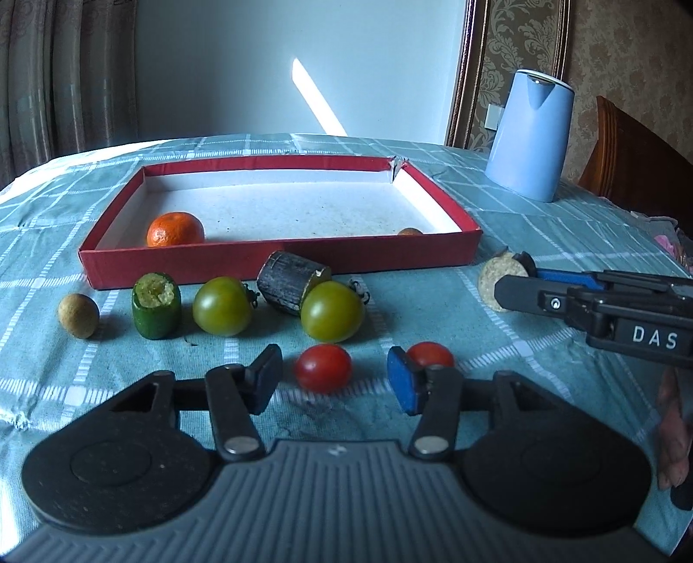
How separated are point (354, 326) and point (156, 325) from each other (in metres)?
0.111

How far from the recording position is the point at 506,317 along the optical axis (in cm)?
21.5

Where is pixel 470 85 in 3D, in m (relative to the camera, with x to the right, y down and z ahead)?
(0.437, -0.621, 0.866)

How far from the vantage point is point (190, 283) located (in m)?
0.206

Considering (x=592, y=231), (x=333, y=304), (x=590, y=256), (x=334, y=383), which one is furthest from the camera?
(x=592, y=231)

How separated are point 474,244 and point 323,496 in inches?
9.64

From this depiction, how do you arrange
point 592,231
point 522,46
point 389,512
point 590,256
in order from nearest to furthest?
point 389,512
point 590,256
point 592,231
point 522,46

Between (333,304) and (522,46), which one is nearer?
(333,304)

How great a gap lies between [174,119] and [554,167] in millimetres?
1260

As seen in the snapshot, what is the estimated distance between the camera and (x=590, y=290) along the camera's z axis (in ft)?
0.358

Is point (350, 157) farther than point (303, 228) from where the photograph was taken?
Yes

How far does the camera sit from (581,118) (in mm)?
897

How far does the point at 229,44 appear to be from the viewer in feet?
2.953

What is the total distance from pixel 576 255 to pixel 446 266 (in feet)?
0.706

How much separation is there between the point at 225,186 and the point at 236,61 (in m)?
0.922

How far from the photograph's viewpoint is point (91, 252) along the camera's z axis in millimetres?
170

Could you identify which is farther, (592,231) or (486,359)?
(592,231)

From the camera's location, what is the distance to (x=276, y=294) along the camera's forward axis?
0.607 feet

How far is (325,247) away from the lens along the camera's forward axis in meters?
0.214

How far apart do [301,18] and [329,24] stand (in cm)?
10.2

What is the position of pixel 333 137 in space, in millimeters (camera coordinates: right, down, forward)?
(-9, -284, 633)

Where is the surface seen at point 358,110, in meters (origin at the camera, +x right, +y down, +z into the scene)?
(0.075, -0.580, 1.040)

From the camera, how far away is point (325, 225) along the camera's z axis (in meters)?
0.297
